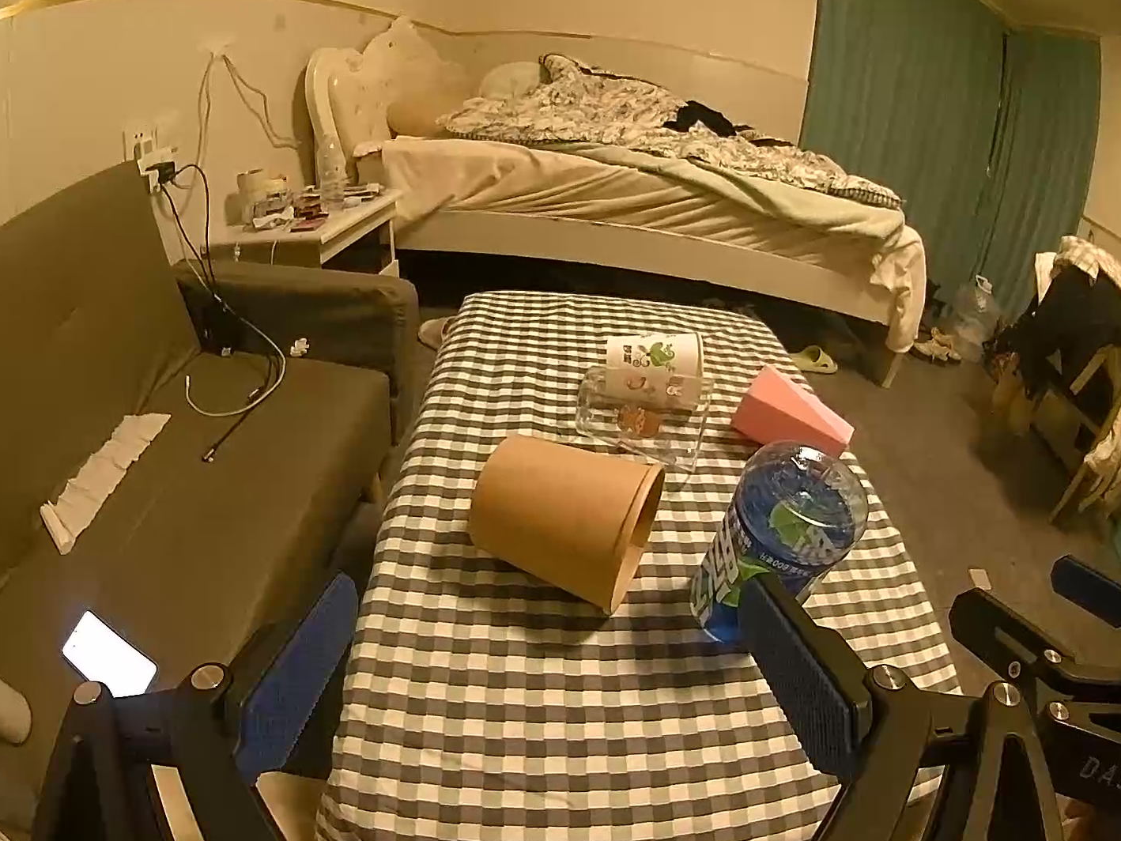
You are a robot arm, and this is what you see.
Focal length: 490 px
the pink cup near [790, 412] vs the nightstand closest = The pink cup
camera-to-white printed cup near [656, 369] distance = 0.395 m
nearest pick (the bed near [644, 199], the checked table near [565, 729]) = The checked table
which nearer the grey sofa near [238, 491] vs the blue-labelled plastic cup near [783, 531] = The blue-labelled plastic cup
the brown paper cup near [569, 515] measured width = 0.073 m
